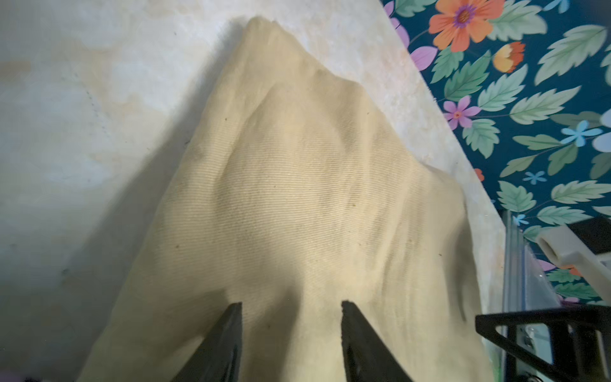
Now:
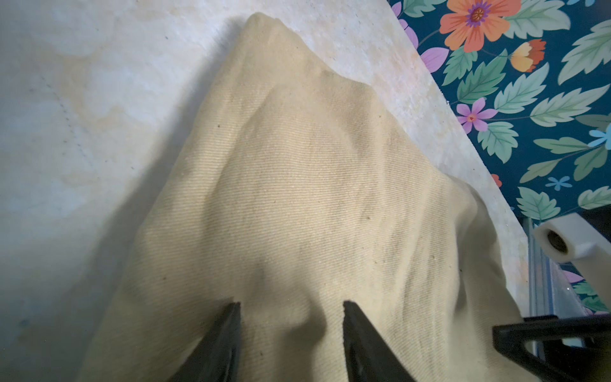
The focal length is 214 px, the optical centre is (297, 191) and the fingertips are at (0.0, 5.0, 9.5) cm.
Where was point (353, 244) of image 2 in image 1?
[341, 227]
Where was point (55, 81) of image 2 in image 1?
[81, 71]
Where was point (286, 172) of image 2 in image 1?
[284, 161]
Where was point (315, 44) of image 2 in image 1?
[310, 42]
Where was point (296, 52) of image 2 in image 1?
[293, 53]
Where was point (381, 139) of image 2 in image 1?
[367, 135]
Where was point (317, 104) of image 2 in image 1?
[311, 101]
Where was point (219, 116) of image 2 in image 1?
[225, 111]
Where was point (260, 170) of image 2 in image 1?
[262, 158]
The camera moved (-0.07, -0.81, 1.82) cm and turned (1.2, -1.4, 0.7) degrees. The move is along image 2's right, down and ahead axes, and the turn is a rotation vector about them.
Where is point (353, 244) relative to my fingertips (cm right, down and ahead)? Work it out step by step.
Match in image 1: (341, 227)
Lens distortion: small, but non-square pixels can throw off triangulation
Depth by eye ~ 13.7 cm
Right of the camera ~ 3.6 cm
Down from the camera ~ 3.2 cm
From the fingertips = (right, down, depth) - fingertips = (3.6, 3.2, 13.7) - (0.0, 5.0, 9.5) = (3.6, -1.8, 4.2) cm
Between the fingers? no
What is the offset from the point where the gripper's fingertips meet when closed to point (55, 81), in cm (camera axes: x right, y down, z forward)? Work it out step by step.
Match in image 1: (81, 71)
Lens distortion: small
With the camera's turn undone = (81, 71) rotated by (-1.2, 1.4, -0.7) degrees = (92, 82)
Shift in x = 92 - 55 = 37 px
Pixels from centre = 92 - 297 = -205 px
Depth = (focal length * move right - pixels from centre * move ahead) / shift = (214 * (-0.07) - (-205) * 1.82) / 37 = (-14.98 - (-373.1)) / 37 = 358.12 / 37 = 9.7 cm
Right of the camera ~ -11.0 cm
Down from the camera ~ -4.7 cm
From the fingertips = (right, down, depth) - fingertips = (-11.0, -4.7, 9.7) - (0.0, 5.0, 9.5) = (-11.0, -9.7, 0.2) cm
Between the fingers? no
